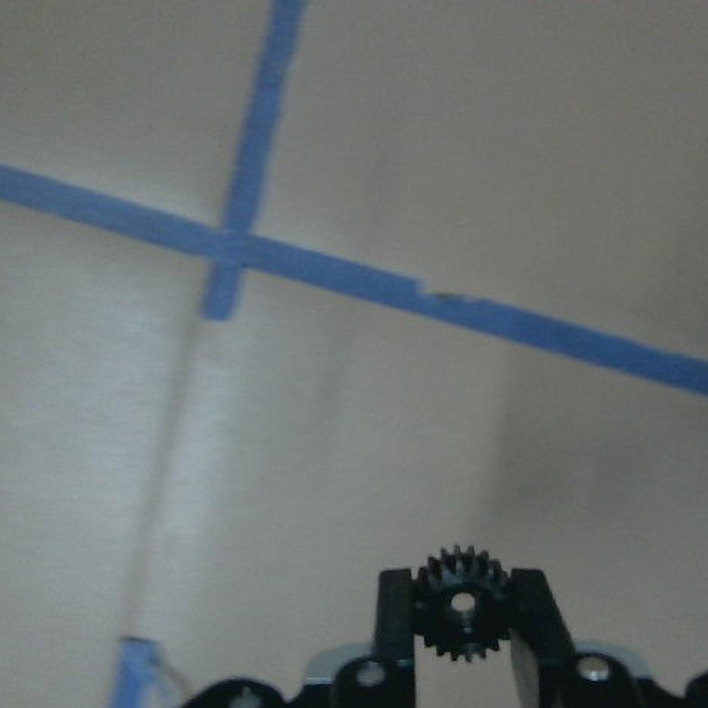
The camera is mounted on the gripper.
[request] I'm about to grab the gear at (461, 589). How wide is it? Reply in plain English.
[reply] The width across the gear at (461, 589) works out to 1.9 cm.
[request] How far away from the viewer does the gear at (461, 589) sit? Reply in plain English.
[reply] Seen from the camera, the gear at (461, 589) lies at a depth of 14.1 cm.
